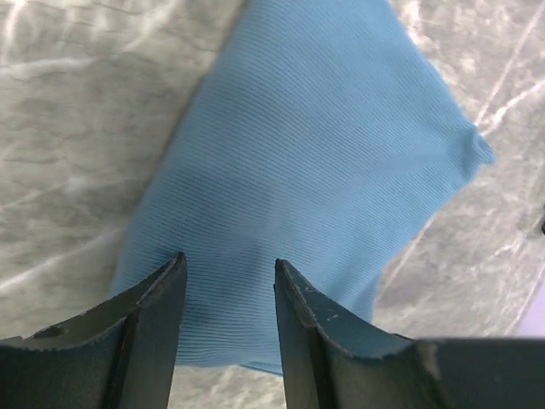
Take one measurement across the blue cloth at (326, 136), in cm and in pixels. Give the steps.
Actual span ≈ 16.8 cm
Opposite edges: (184, 322), (406, 33)
Span in pixels = √((406 − 184)² + (322 − 33)²) = 364 px
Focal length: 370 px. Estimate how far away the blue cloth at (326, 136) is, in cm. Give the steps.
Depth = focal length × actual span / span in pixels = 370 × 16.8 / 364 = 17.1 cm
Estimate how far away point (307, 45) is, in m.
0.152
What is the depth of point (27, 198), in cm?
13.9
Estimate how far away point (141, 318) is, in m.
0.087
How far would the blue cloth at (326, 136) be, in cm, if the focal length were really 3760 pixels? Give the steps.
Depth = focal length × actual span / span in pixels = 3760 × 16.8 / 364 = 173.5 cm
